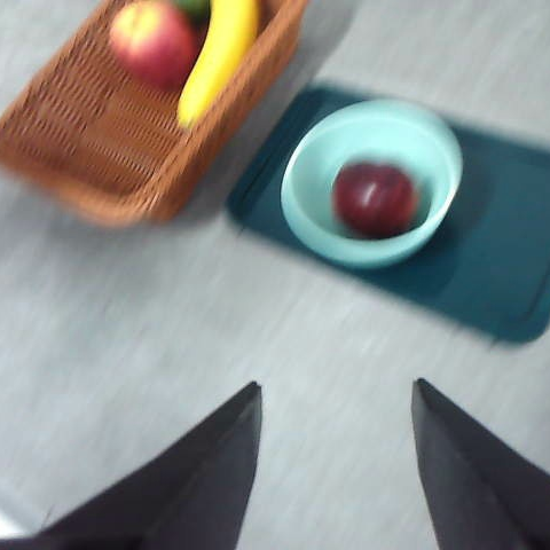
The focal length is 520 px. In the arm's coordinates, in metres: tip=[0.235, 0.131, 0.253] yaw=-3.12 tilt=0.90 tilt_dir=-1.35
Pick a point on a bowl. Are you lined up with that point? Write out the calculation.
Bowl: at (304, 195)
Where the gripper would land if it went straight down: (424, 496)
Gap right in the image ≈ -0.067 m
Gap up in the image ≈ 0.200 m
Image right, in the arm's axes = (cos(yaw), sin(yaw)) = (cos(-3.12), sin(-3.12)) = (-1.000, -0.022)
Image up, in the arm's axes = (-sin(yaw), cos(yaw)) = (0.022, -1.000)
Move = gap right × image right + gap up × image up = -0.067 × (-1.000, -0.022) + 0.200 × (0.022, -1.000) = (0.071, -0.199) m
Goal = tip + move = (0.235, 0.131) + (0.071, -0.199) = (0.306, -0.068) m
Length of the move = √(0.071² + (-0.199)²) = 0.211 m
Lined up (within 0.02 m)? 0.211 ≥ 0.02, so no
